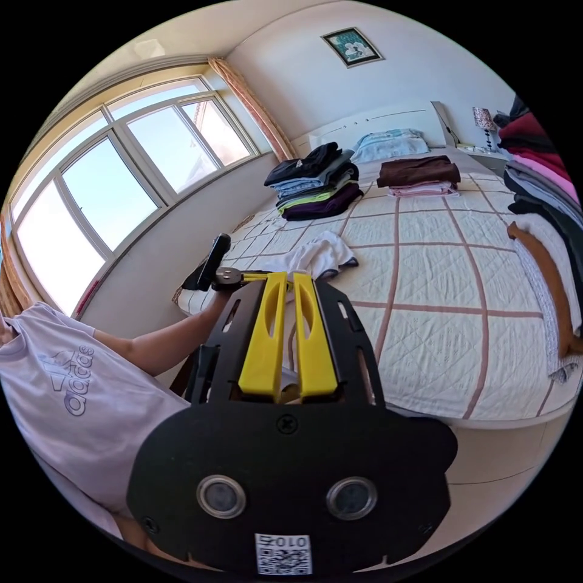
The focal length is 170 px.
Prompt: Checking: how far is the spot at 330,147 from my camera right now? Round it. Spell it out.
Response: fifty-three centimetres

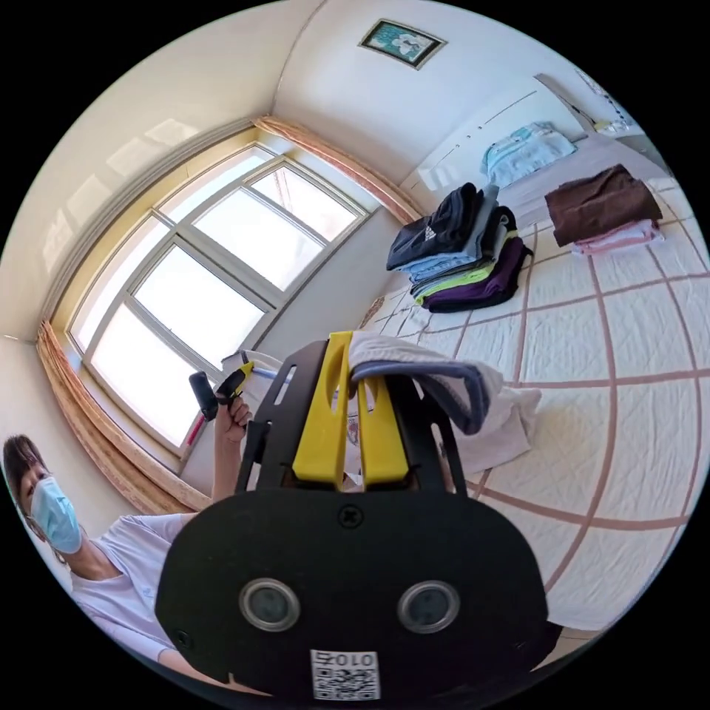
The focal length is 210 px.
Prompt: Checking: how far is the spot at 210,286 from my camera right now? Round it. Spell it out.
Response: one hundred thirty centimetres

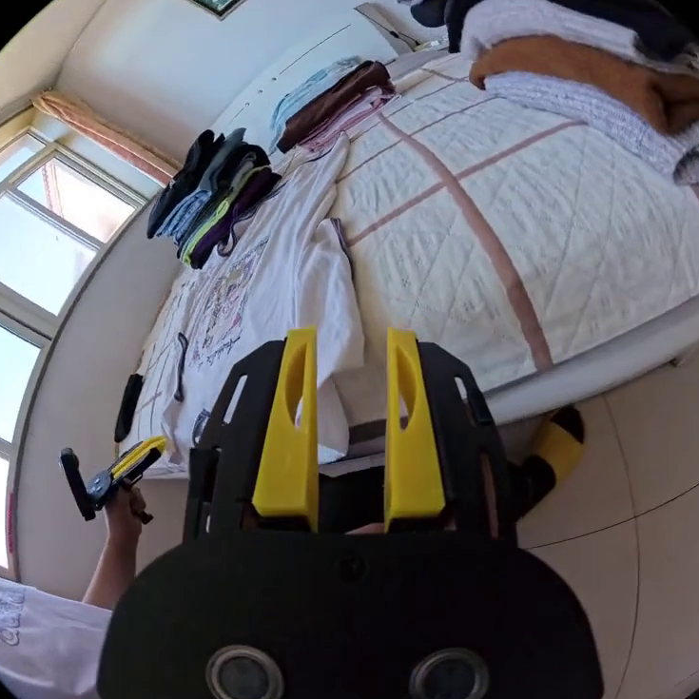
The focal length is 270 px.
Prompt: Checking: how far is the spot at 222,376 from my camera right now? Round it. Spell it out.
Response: thirty-three centimetres

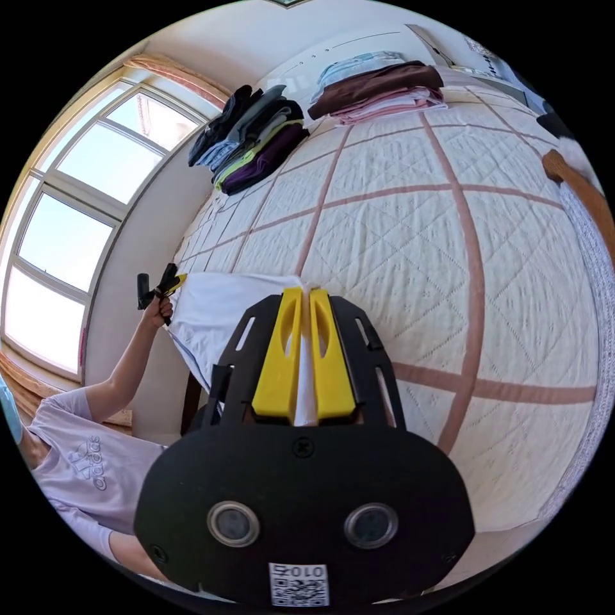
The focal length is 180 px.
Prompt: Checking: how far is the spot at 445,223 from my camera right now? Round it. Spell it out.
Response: twelve centimetres

